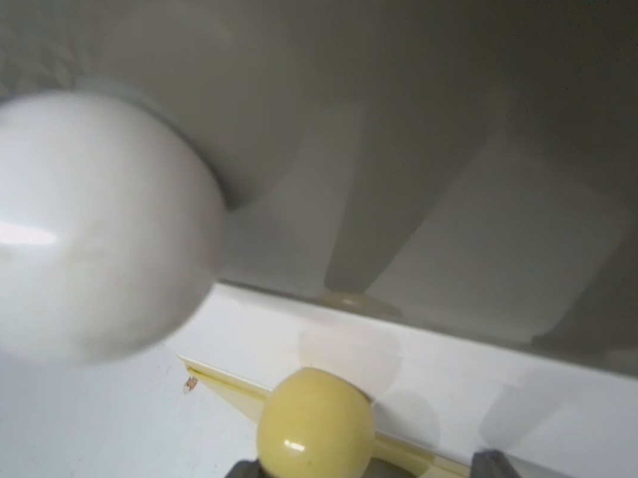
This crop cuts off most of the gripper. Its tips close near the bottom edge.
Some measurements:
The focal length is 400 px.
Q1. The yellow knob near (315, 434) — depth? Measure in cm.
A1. roughly 9.2 cm

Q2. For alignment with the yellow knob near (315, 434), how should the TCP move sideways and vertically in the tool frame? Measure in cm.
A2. 1.1 cm left, 0.9 cm up

